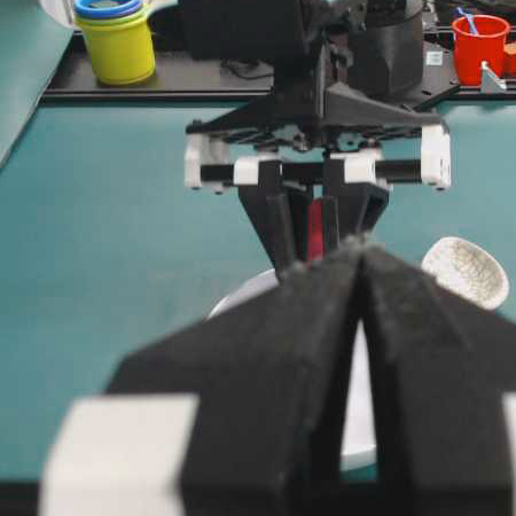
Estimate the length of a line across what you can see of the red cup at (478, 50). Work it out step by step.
Real span ≈ 5.5 cm
Edges: (454, 50), (503, 50)
Apparent span = 503 - 454 = 49 px
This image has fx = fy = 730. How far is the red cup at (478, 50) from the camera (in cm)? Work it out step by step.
Depth = focal length * real span / apparent span = 730 * 5.5 / 49 = 81.9 cm
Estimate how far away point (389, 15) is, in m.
0.756
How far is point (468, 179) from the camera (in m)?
0.671
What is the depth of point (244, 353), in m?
0.068
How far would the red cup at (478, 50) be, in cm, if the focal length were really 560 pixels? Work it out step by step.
Depth = focal length * real span / apparent span = 560 * 5.5 / 49 = 62.9 cm
